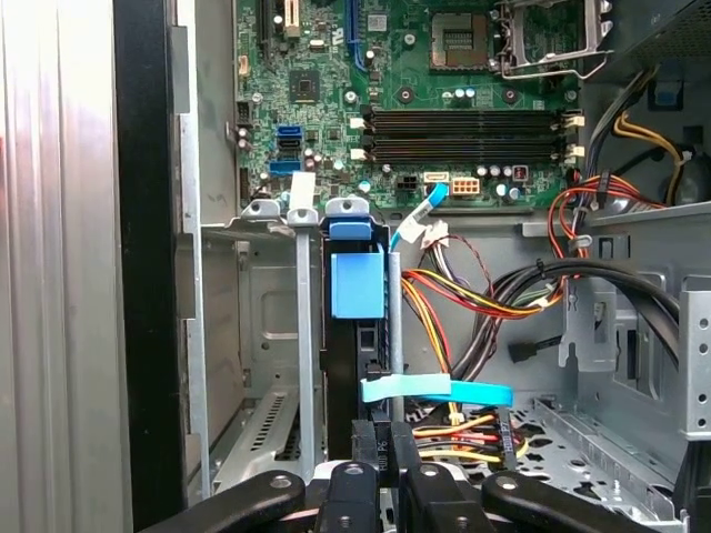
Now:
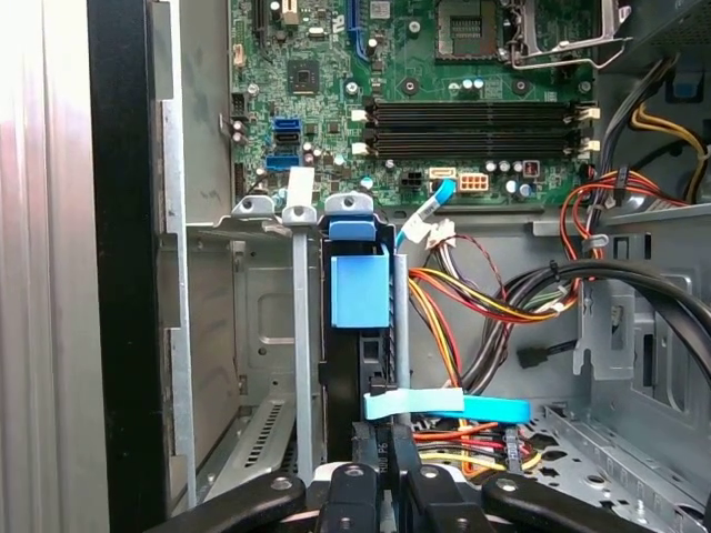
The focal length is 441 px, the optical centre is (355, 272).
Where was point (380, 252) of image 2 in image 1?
[376, 250]
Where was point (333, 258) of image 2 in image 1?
[333, 255]
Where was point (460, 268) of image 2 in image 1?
[452, 266]
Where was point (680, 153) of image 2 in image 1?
[661, 158]
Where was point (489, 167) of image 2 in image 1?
[480, 171]
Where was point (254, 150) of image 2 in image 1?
[258, 155]
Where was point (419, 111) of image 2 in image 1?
[414, 119]
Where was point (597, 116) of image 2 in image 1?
[581, 123]
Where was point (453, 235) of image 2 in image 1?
[446, 236]
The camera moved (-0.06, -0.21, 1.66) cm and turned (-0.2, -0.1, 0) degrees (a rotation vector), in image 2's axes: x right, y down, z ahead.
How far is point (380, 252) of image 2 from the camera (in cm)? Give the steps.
In image 1: (376, 250)
Lens distortion: small
Corrected for the turn = (376, 250) rotated by (0.2, 0.1, 0) degrees = (377, 248)
Parallax in y = 248 − 252 = -4 px, too small to triangulate
Depth ≈ 16.6 cm
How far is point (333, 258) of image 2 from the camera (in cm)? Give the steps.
In image 1: (333, 255)
Lens distortion: small
Corrected for the turn = (333, 255) rotated by (0.2, 0.1, 0) degrees = (334, 253)
Parallax in y = 253 − 258 = -5 px, too small to triangulate
Depth ≈ 15.8 cm
